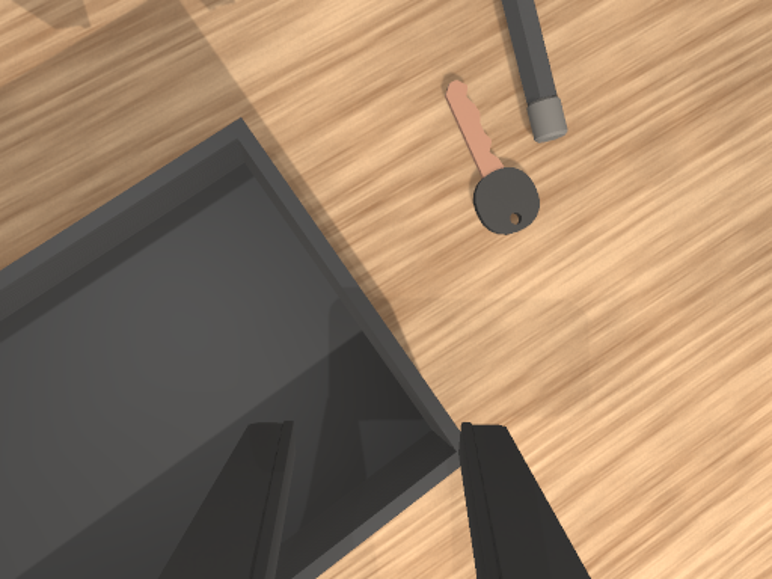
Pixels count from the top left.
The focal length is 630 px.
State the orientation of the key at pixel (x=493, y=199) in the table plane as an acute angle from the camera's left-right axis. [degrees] 56
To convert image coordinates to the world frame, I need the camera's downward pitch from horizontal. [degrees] 81
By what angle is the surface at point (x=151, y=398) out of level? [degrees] 0
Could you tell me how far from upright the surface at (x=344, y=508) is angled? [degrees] 0
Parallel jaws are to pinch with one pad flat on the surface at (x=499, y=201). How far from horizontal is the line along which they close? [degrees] 90
